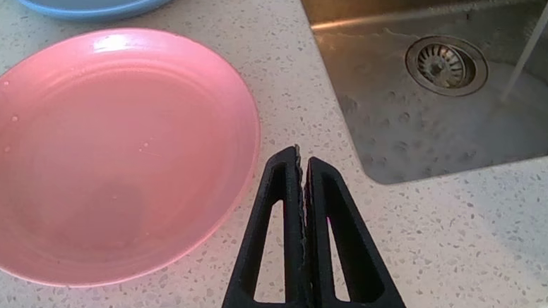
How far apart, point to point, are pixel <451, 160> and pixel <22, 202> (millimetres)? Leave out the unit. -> 497
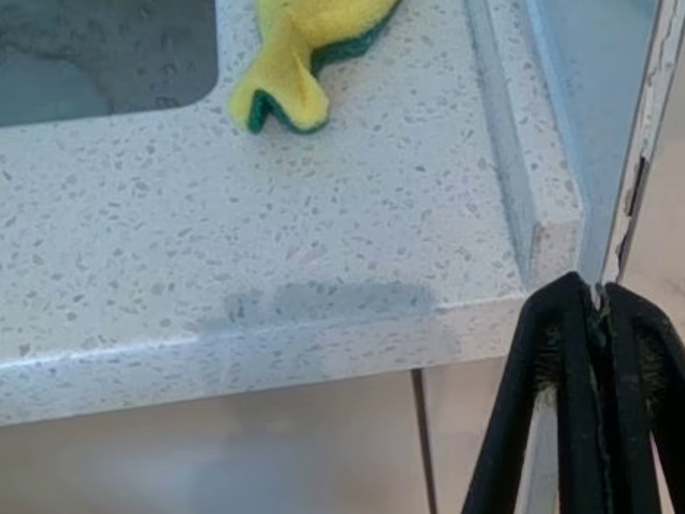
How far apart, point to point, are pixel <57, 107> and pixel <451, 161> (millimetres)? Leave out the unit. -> 415
